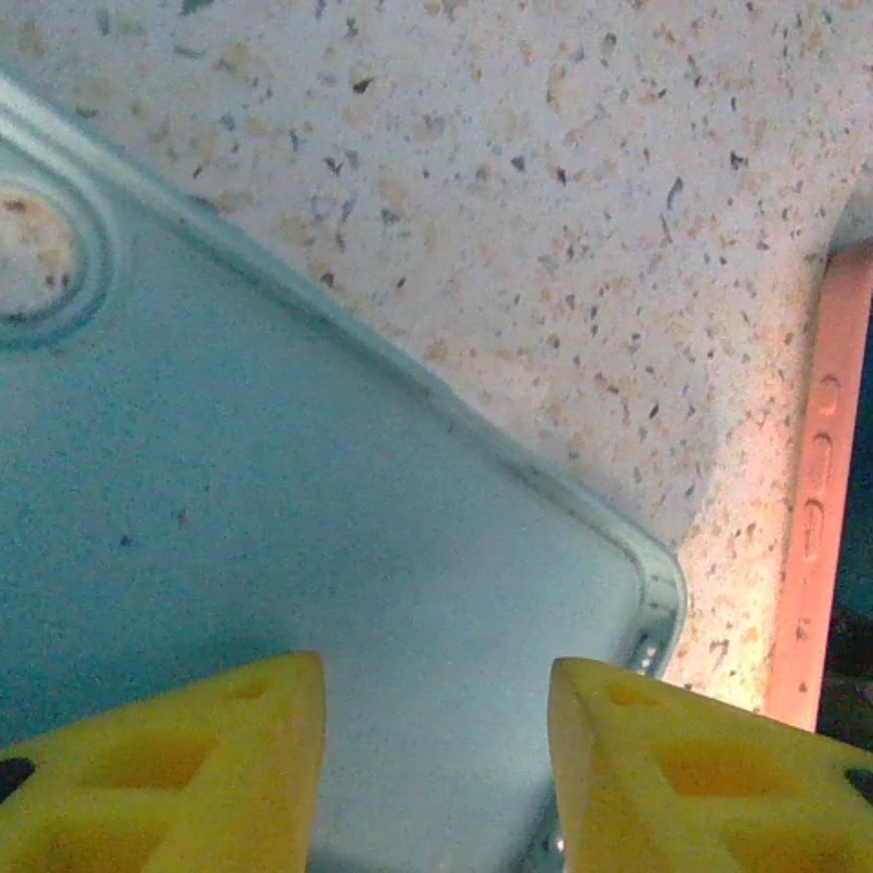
If the camera turned toward the pink-edged phone at 815,528 and badly overshot, from which edge of the view would the pink-edged phone at 815,528 leave, left or right?
Answer: left
If you swept your gaze across the photo from one side edge to the other, which edge, left or right, should you start from to reach the pink-edged phone at 815,528 as late as possible?
Answer: left
Pulling the pale blue phone case at 208,510 to centre it in the picture: is the trailing edge its left or right side?
Answer: left
